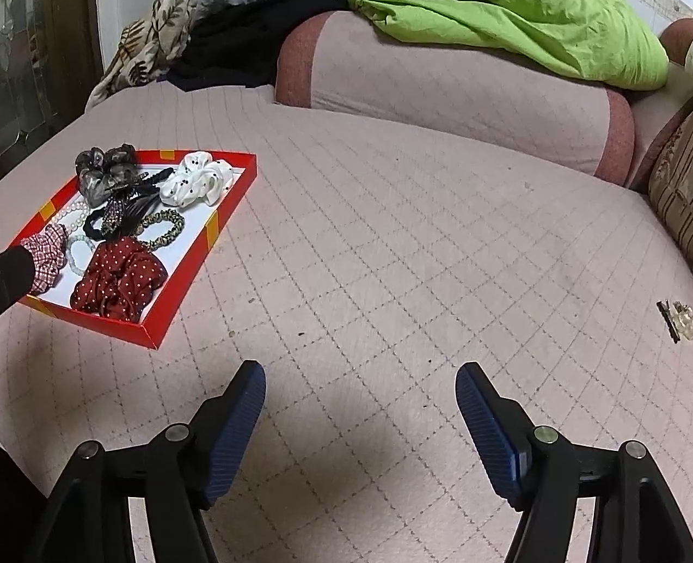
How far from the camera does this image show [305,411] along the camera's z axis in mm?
204

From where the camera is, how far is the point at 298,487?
6.66 inches

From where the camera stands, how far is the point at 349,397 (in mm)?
213

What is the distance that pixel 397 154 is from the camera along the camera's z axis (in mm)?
460

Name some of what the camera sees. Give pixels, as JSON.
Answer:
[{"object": "checked scrunchie", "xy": [46, 256]}]

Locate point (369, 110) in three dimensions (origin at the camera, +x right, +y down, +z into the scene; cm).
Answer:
(4.4, -33.6, 59.6)

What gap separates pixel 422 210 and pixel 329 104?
0.385 m

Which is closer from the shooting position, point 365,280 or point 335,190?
point 365,280

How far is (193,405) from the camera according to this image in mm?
195

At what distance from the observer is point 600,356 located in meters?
0.240

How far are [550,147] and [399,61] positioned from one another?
34.2 cm

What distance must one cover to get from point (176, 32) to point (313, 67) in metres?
0.430

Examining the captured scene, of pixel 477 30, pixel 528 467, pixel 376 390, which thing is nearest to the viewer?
pixel 528 467

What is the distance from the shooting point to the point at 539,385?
0.733 feet

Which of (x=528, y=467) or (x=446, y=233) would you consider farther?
(x=446, y=233)

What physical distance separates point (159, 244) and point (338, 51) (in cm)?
51.5

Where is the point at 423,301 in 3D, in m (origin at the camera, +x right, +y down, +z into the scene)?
(0.066, 0.017, 0.279)

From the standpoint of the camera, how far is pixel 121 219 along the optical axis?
0.864ft
